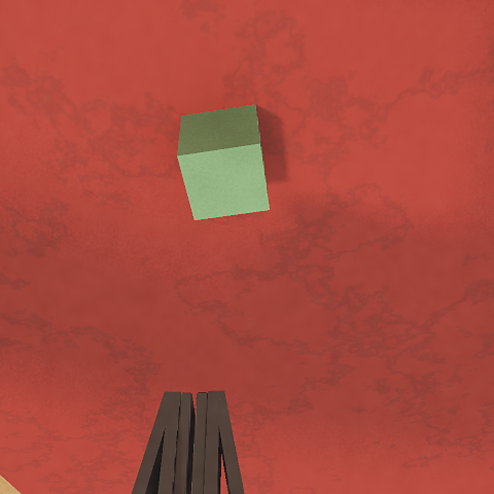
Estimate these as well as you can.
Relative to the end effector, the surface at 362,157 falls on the right.
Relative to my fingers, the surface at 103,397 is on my left.
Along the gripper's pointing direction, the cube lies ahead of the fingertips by 3in.
